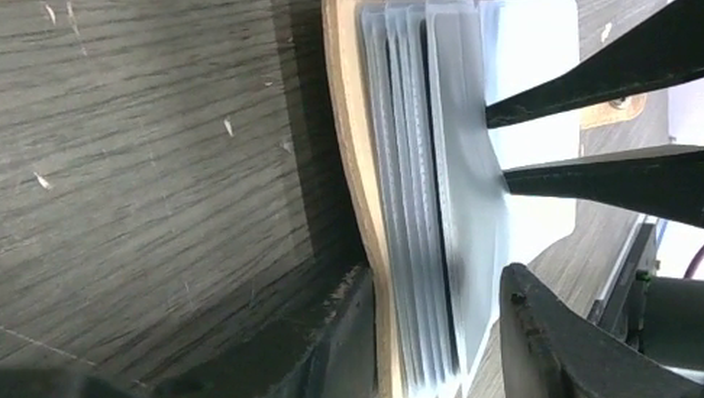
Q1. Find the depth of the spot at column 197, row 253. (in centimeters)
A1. about 11.2 centimeters

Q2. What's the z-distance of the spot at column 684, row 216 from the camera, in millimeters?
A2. about 140 millimeters

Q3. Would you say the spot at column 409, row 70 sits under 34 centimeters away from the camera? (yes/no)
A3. yes

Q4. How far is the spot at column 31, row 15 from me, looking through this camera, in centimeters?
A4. about 8.8 centimeters

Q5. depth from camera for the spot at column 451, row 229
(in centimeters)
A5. about 14.8 centimeters

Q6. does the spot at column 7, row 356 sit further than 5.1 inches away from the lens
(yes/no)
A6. no

